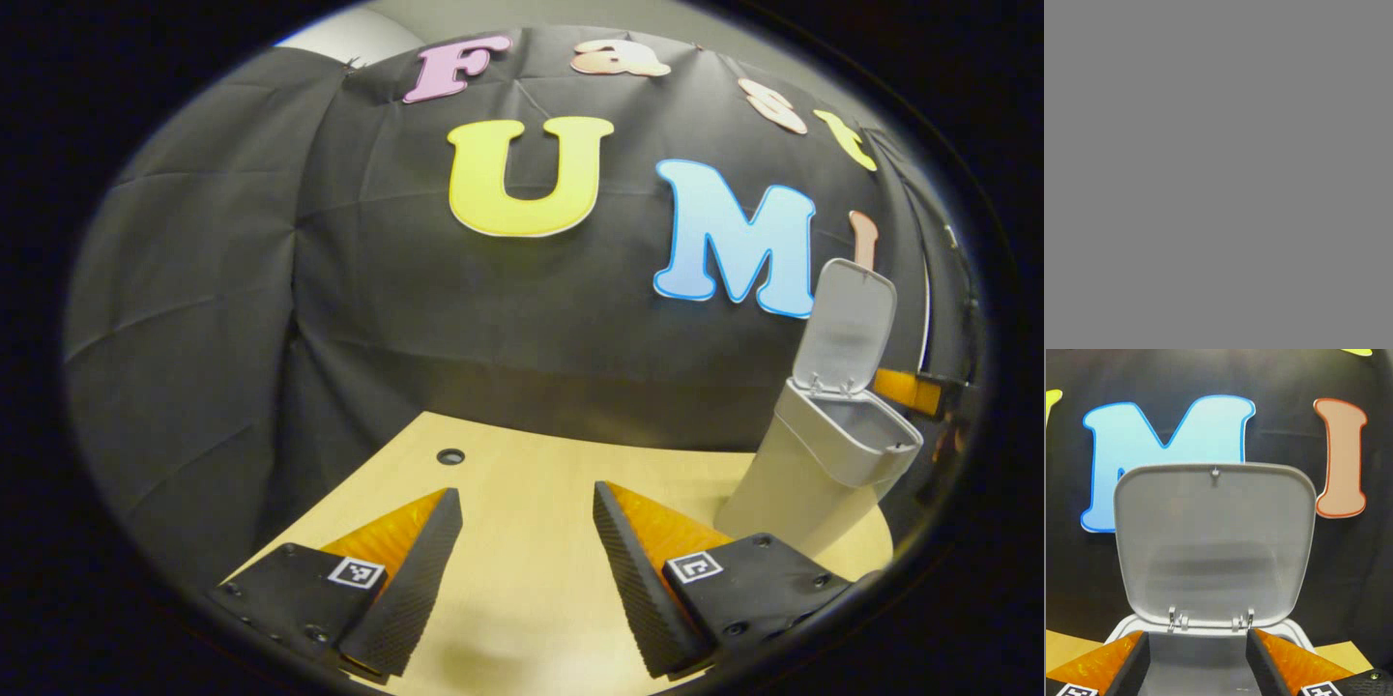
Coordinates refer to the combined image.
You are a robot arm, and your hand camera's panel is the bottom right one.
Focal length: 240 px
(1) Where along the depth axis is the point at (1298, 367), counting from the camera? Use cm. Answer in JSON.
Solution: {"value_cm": 41.8}
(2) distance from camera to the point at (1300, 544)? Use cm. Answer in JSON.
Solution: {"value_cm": 21.4}
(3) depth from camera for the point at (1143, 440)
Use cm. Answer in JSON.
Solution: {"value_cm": 40.2}
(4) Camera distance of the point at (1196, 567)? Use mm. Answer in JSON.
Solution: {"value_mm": 223}
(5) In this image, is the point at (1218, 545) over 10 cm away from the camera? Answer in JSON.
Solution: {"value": true}
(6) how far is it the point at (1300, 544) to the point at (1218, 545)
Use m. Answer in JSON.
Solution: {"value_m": 0.078}
